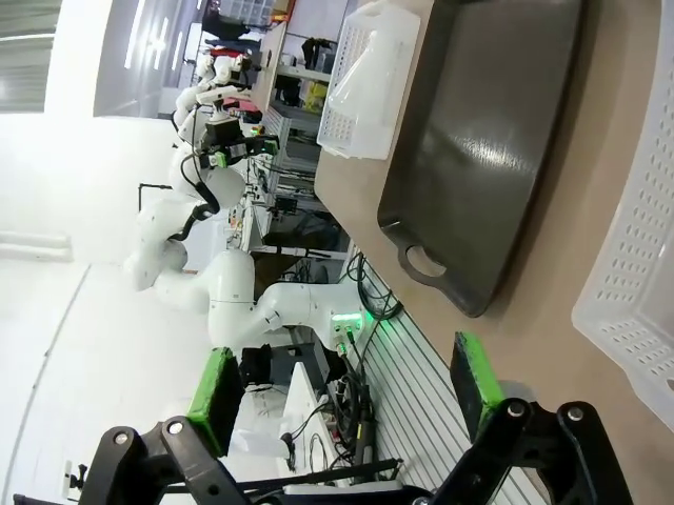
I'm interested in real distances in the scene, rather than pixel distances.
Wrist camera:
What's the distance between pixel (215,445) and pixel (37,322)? Around 3.918m.
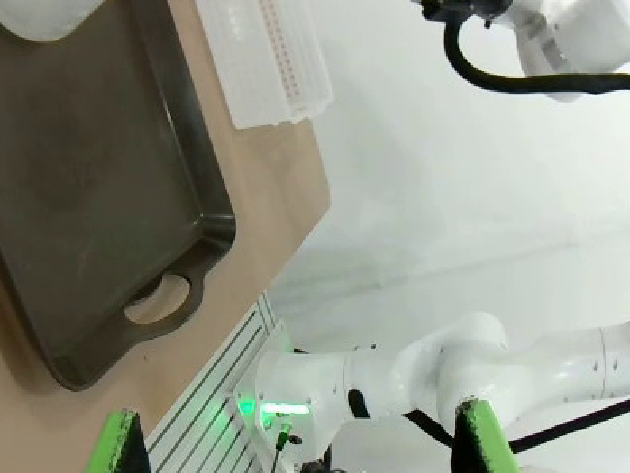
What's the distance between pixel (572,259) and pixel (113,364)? Around 1.201m.
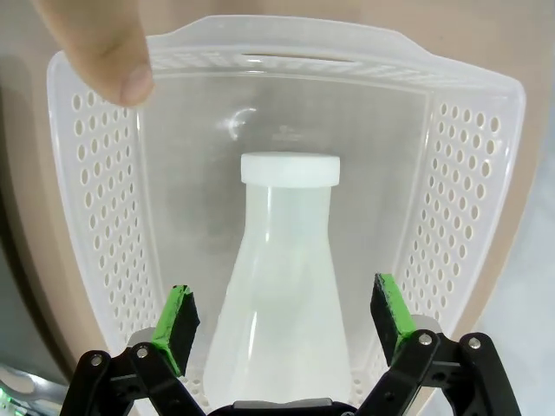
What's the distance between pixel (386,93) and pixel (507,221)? Around 0.160m.
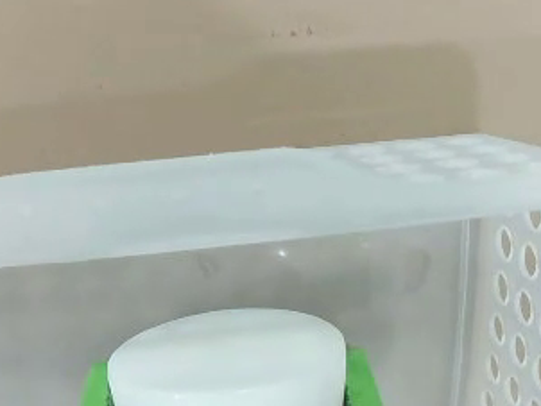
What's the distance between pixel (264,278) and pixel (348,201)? Around 0.087m.
